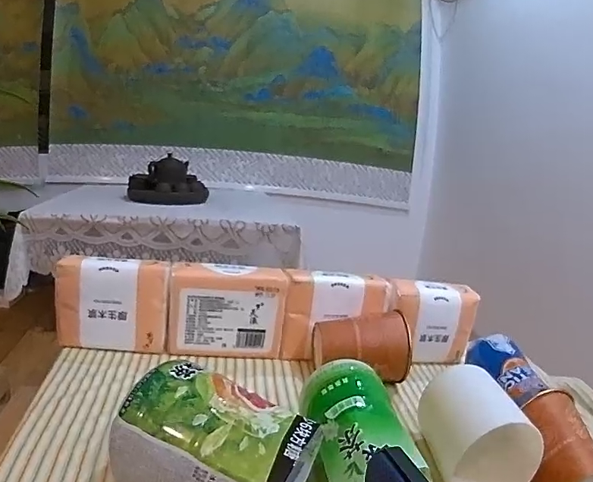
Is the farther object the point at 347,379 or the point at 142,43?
the point at 142,43

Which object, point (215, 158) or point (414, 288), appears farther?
point (215, 158)

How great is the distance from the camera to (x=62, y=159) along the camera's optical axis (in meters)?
1.642

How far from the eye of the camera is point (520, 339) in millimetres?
1315

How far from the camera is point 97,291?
41.3cm

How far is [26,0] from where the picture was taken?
1.450m

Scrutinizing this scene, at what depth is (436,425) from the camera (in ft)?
1.030

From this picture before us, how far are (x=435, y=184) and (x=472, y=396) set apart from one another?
5.657 ft

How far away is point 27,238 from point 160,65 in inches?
36.96

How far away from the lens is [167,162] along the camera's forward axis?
4.382 feet

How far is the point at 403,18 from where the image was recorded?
5.857 ft

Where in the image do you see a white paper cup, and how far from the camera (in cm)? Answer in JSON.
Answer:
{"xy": [479, 436], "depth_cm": 26.5}

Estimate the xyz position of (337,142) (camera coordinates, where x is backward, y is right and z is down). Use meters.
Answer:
(-1.858, 0.177, -0.395)

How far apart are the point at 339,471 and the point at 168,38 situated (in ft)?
5.670

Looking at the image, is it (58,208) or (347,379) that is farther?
(58,208)

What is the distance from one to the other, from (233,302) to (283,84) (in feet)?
4.867

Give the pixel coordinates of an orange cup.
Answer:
(566, 457)

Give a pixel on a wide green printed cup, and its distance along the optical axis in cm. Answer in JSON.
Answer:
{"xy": [211, 457], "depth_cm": 20.3}

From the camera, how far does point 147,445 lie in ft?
0.686

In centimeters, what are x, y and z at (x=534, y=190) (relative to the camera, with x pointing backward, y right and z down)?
(-130.9, 74.5, -17.5)
